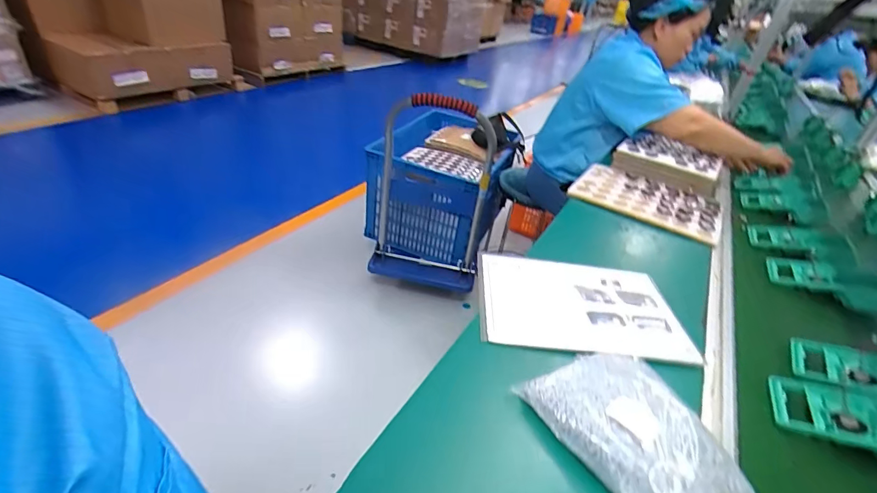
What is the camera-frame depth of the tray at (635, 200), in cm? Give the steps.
Edges: (575, 181), (721, 233)
Physical span across the view ≈ 37.3 cm
Apparent span = √((721 - 575)² + (233 - 181)²) = 155 px
Focal length ≈ 420 px
Depth = focal length × physical span / apparent span = 420 × 37.3 / 155 = 101.1 cm
